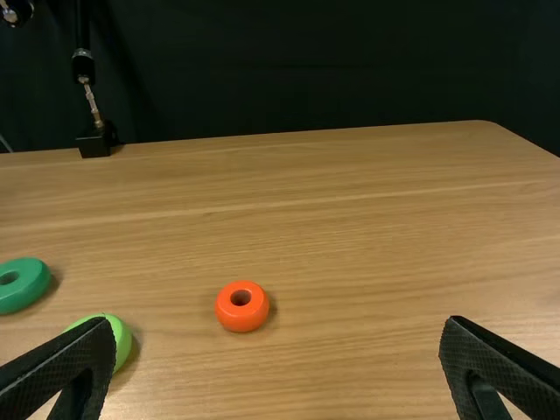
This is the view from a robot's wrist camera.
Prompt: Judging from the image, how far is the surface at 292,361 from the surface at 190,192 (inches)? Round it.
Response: Approximately 11 in

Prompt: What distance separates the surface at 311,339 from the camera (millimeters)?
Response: Approximately 260 mm

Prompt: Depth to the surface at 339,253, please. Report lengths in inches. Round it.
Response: Approximately 13 in

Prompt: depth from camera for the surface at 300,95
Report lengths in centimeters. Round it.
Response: Approximately 66 cm

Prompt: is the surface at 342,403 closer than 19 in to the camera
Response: Yes

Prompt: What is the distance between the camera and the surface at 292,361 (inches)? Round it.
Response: Approximately 10 in

